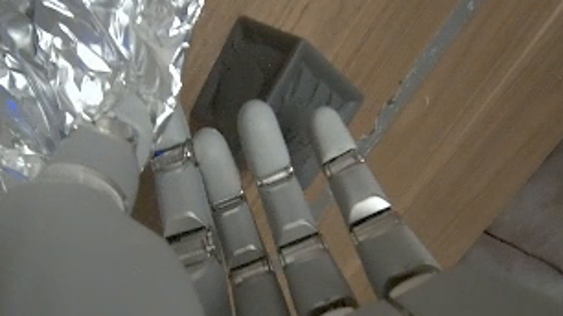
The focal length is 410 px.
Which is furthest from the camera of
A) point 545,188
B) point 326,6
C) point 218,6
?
point 545,188

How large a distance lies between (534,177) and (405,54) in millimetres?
292

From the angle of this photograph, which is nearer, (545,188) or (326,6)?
(326,6)

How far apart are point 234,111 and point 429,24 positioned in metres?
0.180

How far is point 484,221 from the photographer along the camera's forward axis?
0.500 meters

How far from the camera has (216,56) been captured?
0.225 meters

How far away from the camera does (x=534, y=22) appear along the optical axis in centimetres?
39.1

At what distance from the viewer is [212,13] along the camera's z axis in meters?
0.217

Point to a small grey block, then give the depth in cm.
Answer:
(267,76), 19.1 cm

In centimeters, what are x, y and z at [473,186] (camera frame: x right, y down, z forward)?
(18.9, 3.1, 45.2)

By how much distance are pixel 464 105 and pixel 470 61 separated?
0.117 ft

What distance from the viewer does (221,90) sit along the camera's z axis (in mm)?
212

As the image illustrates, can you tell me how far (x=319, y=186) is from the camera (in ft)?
1.026

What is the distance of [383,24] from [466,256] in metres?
0.322

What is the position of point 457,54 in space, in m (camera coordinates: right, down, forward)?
(0.127, -0.067, 0.349)

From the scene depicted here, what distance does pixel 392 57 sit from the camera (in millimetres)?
308

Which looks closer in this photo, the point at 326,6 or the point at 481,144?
the point at 326,6

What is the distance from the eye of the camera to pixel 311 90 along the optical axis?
199 millimetres
